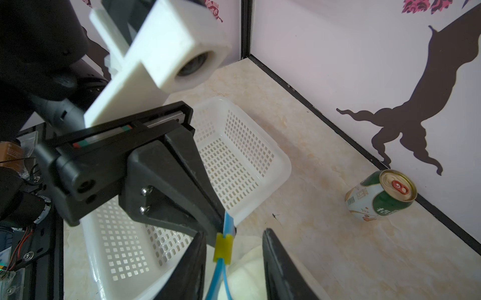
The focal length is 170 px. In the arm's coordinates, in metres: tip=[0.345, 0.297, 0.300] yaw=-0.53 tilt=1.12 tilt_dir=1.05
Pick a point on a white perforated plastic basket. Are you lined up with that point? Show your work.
White perforated plastic basket: pixel (136, 252)
Where the gripper would land if lowered vertically: (231, 240)
Offset right in the image ≈ -0.178 m
Offset up in the image ≈ 0.022 m (measured parallel to the ground, though from here the point appears below the landing spot)
Image right, in the arm's axes = (cos(yaw), sin(yaw)) = (cos(-0.53), sin(-0.53)) = (0.863, -0.506)
Image up, in the arm's axes = (-sin(yaw), cos(yaw)) = (0.506, 0.863)
Move = offset right · image right + offset up · image up = -0.178 · (0.863, -0.506) + 0.022 · (0.506, 0.863) = (-0.142, 0.109) m
Target = tip + move = (0.345, 0.297) + (-0.142, 0.109) = (0.203, 0.406) m
Length of the move = √((-0.142)² + 0.109²) = 0.179 m
Lined up (within 0.02 m)? 0.179 ≥ 0.02, so no
